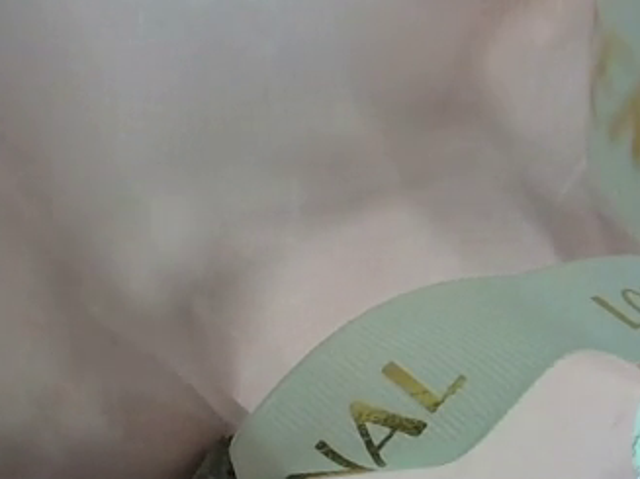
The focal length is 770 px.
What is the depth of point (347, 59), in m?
0.157
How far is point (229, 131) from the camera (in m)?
0.142
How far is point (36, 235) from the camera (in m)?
0.122
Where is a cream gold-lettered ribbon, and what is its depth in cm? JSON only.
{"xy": [472, 350], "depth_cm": 14.6}
